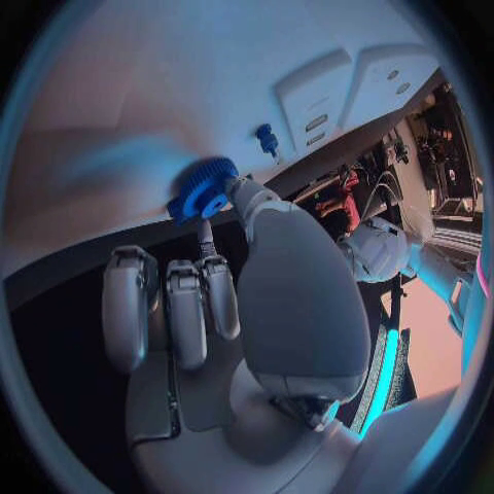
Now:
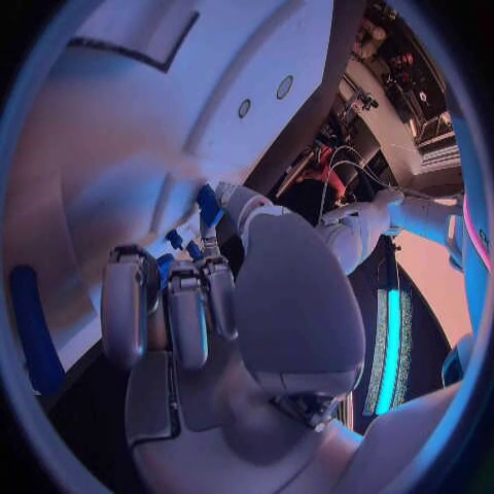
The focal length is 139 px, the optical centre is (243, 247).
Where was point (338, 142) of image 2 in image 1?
[377, 172]
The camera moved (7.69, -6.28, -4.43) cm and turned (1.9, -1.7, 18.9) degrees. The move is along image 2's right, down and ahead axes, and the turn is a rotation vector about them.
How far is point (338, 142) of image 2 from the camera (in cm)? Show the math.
Match in image 1: (377, 172)
Lens distortion: too large to triangulate
Depth by eye ≈ 41.5 cm
